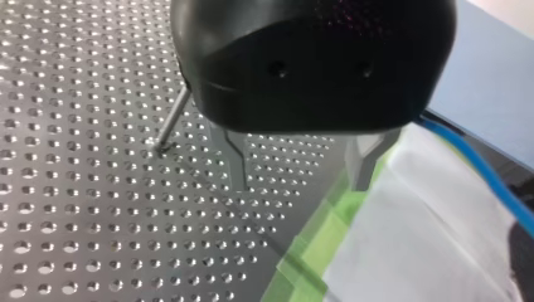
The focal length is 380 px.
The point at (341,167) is 0.0cm above the table.
